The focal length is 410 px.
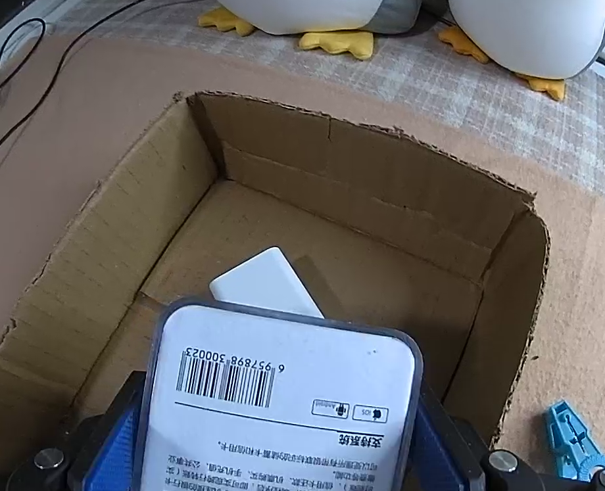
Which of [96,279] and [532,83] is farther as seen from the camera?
[532,83]

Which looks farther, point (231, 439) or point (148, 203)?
point (148, 203)

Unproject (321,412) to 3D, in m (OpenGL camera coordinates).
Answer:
(0.005, -0.039, -0.089)

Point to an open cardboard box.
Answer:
(523,276)

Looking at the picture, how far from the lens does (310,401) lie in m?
0.09

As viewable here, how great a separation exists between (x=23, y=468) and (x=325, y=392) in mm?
71

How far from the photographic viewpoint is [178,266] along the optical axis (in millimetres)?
199

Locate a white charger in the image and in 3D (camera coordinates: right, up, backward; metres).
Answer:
(266, 286), at (-0.014, -0.016, -0.163)

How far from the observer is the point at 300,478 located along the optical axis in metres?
0.08

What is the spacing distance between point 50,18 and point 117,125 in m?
0.31

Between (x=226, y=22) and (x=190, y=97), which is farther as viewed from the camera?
(x=226, y=22)

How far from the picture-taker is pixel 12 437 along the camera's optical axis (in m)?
0.14

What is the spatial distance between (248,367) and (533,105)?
26.7 cm

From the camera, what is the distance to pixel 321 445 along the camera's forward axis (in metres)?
0.09

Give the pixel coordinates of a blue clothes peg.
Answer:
(575, 440)

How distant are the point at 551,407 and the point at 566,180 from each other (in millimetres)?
138

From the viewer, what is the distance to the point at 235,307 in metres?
0.10

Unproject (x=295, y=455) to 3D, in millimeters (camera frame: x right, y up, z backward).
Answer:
(-1, -49, -86)

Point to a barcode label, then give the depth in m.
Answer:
(279, 434), 0.087 m

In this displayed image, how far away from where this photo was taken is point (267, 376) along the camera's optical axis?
0.09m

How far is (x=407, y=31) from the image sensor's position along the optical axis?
0.948ft
